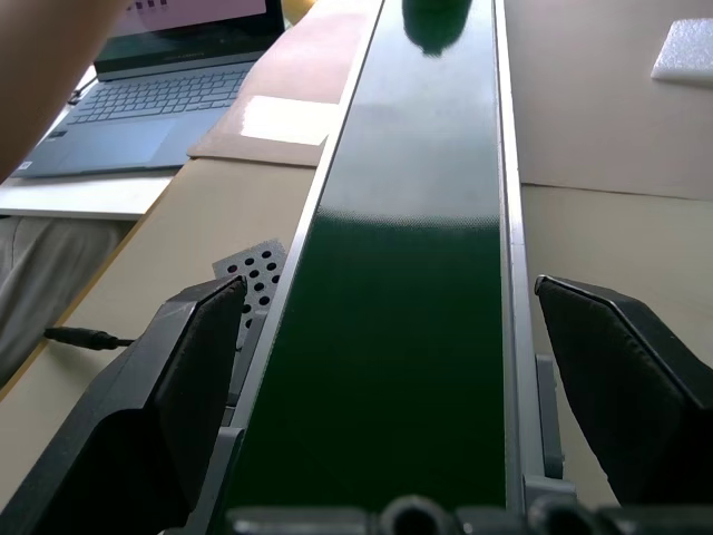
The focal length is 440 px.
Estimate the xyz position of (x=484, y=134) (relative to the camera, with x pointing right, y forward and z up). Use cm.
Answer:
(5.7, 19.4, 5.9)

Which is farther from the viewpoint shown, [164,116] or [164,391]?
[164,116]

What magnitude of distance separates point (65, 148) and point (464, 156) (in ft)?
1.45

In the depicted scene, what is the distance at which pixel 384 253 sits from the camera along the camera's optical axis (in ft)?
0.52

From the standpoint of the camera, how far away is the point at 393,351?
0.439ft

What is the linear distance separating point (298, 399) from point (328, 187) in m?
0.10

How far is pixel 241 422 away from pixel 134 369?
0.07 m

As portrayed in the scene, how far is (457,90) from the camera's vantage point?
221 millimetres

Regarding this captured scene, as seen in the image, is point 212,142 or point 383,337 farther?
point 212,142

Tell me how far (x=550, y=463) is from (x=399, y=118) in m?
0.16

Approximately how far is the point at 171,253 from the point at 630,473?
0.22 metres

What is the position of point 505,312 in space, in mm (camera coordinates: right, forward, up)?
(47, 138, -14)

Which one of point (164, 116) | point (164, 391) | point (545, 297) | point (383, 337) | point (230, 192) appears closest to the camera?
point (164, 391)

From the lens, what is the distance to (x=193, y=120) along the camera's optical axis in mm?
420

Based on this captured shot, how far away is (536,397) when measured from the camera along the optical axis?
0.12m

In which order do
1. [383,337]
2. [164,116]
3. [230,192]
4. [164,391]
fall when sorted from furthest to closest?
[164,116] > [230,192] > [383,337] > [164,391]

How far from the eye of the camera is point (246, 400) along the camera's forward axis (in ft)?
0.42

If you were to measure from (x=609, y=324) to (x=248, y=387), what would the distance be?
0.325 ft

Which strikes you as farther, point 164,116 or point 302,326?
point 164,116

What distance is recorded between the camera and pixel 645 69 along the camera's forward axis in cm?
32.5

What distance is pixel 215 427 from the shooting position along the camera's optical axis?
0.08 m

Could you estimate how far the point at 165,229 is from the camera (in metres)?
0.25

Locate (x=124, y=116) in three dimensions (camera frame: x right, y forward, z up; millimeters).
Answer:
(-247, 462, 161)
